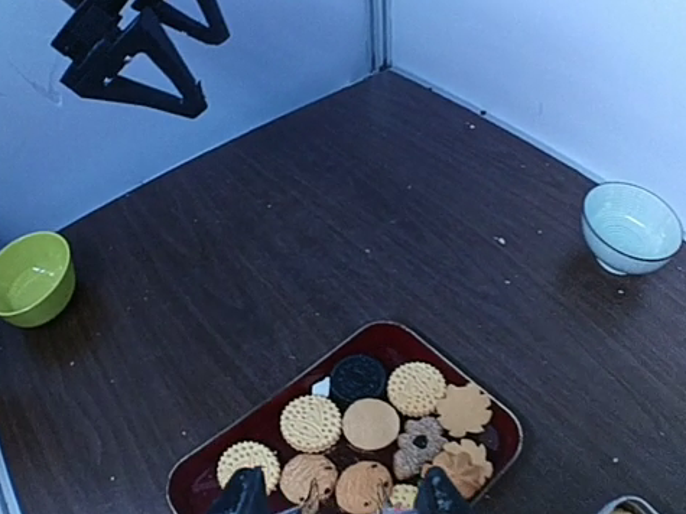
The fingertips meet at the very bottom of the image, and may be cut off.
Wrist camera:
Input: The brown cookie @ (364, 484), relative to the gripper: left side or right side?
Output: Right
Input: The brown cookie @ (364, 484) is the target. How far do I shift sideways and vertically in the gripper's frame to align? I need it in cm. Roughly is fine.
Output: 2 cm to the right / 21 cm down
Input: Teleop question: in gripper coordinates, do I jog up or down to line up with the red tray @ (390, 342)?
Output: Down
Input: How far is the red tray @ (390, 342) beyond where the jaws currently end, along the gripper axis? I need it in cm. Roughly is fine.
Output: 27 cm
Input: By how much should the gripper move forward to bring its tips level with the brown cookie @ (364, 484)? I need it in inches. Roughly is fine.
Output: 6 in
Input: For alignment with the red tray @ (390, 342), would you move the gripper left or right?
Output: Right
